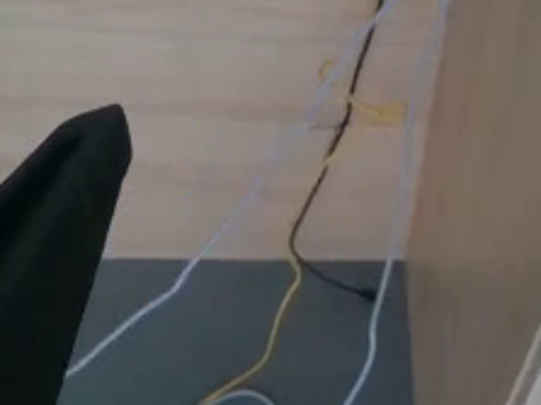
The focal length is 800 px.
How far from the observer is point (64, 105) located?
1048 millimetres

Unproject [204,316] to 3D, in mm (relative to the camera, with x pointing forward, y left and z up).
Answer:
(1188, 90, -166)

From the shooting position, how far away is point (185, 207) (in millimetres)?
1170

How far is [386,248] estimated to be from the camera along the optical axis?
1.19 metres

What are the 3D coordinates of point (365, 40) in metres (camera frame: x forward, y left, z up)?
(0.911, -0.109, 0.184)

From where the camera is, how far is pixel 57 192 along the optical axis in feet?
0.36

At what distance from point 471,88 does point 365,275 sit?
0.51 metres

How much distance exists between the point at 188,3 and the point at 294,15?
0.389 ft

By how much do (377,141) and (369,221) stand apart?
165 millimetres

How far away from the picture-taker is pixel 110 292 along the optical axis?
1.23 meters

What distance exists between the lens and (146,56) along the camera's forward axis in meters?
0.97

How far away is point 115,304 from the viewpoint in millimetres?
1212

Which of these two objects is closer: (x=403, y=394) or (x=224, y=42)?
(x=224, y=42)

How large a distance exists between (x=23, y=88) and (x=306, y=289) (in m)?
0.48

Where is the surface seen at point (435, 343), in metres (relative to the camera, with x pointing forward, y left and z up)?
(0.939, -0.195, -0.169)

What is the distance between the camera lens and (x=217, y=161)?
1.09m

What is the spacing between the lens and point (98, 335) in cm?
119.9

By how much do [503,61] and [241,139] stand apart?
0.49 meters

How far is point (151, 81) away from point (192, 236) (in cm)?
29.9
